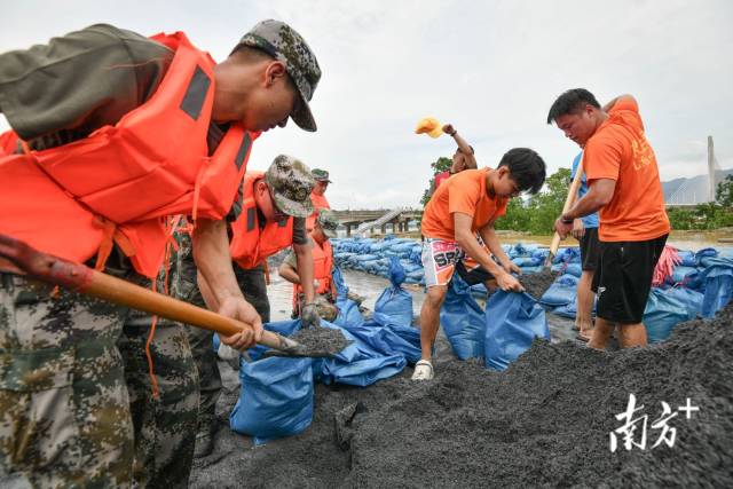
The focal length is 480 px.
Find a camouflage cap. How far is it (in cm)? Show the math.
Location: (292, 62)
Edges: (266, 21), (316, 128)
Span in the image = √((316 − 266)² + (128 − 21)²) = 118 px
True span ≈ 29.0 cm
Depth = focal length × true span / span in the image = 480 × 29.0 / 118 = 118.0 cm
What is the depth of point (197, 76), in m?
1.08
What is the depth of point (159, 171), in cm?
102.4
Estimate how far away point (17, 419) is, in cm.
91.9
